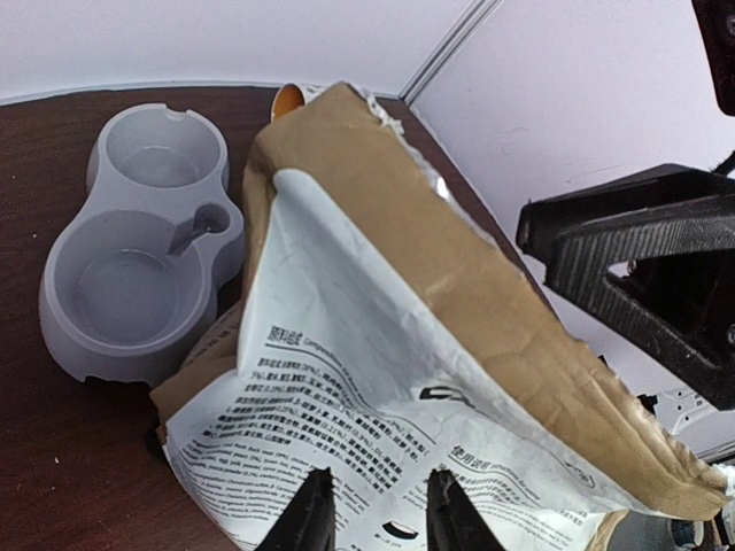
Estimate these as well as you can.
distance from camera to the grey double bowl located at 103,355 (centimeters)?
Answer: 21.9 centimeters
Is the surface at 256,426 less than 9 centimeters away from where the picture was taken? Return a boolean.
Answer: False
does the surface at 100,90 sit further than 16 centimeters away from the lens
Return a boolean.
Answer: True
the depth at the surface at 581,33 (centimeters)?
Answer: 53.5 centimeters
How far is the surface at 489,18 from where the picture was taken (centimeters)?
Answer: 64.3 centimeters
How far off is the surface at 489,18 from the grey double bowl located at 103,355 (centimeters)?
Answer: 84.5 centimeters
